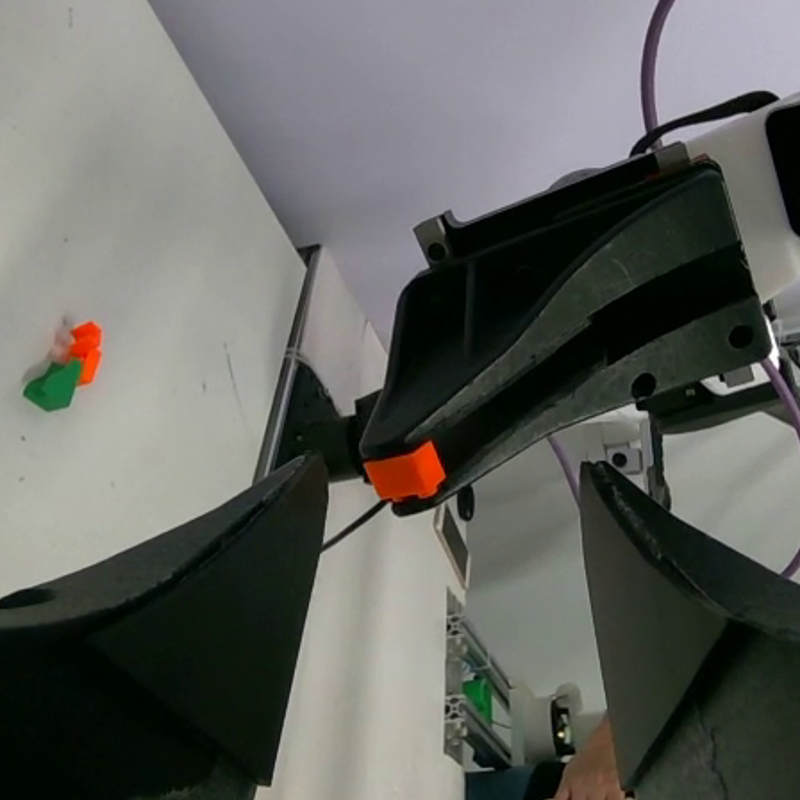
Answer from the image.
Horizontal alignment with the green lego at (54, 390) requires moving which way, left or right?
Left, no doubt.
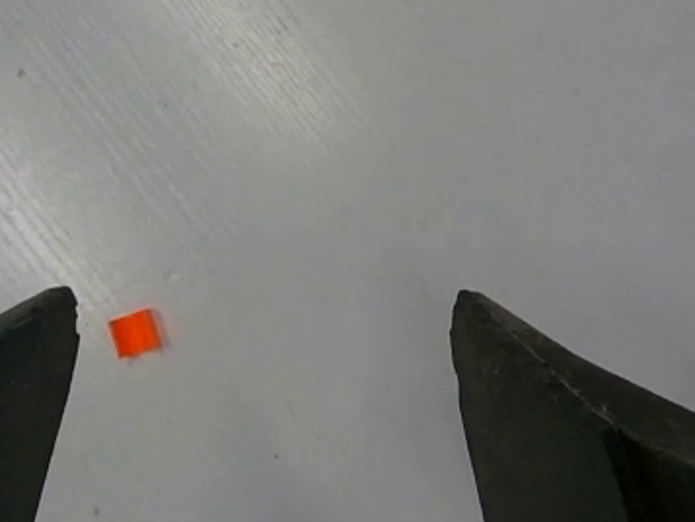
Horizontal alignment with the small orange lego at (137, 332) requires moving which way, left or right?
Left, no doubt.
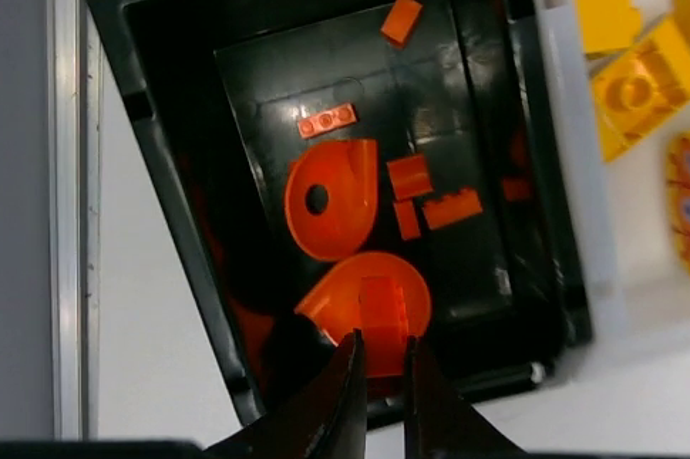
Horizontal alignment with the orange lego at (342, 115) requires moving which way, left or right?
Left, no doubt.
